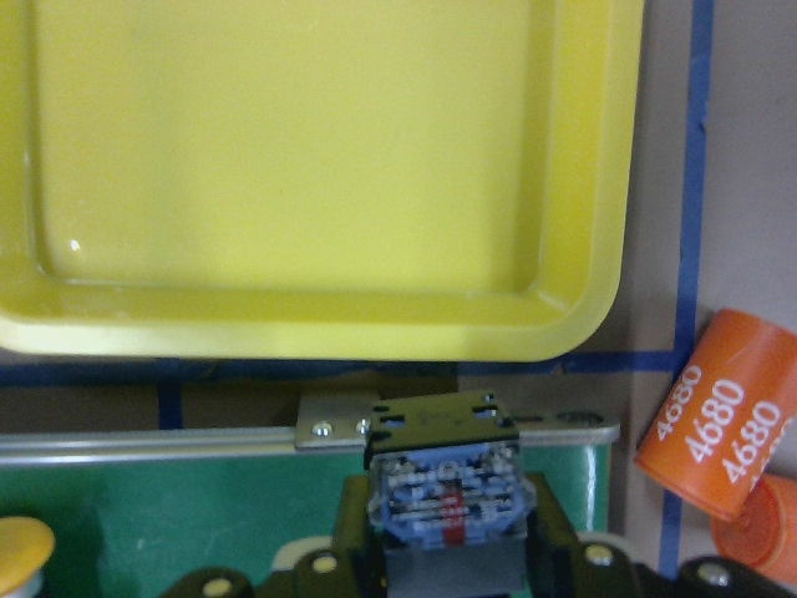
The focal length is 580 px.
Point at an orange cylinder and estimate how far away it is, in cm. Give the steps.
Position in the image: (706, 447)
Endpoints: (680, 495), (776, 325)
Size in the image = √((776 - 680)² + (495 - 325)²) = 195 px
Actual size ≈ 8.3 cm
Distance from the camera = focal length × actual size / size in the image = 580 × 8.3 / 195 = 24.7 cm
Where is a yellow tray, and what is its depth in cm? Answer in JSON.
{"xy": [346, 180], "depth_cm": 24.8}
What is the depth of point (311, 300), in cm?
24.5
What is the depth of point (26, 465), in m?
0.186
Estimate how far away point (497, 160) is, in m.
0.252
